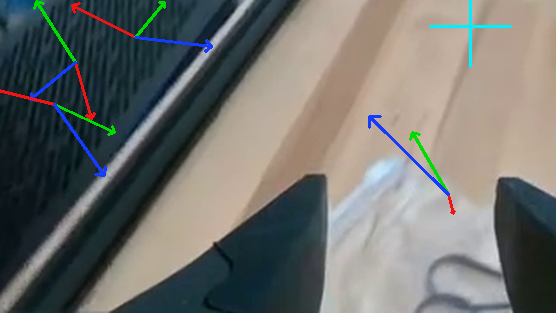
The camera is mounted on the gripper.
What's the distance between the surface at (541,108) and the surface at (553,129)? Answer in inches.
Approx. 0.7in.
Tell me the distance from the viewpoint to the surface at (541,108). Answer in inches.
Approx. 13.1in.
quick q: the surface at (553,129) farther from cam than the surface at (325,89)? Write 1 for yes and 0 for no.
0
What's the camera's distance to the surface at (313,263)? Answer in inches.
Approx. 3.5in.
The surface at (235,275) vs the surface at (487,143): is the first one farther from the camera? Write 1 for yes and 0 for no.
0
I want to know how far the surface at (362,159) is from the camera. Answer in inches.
Approx. 13.1in.
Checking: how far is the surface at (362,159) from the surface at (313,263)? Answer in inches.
Approx. 9.7in.
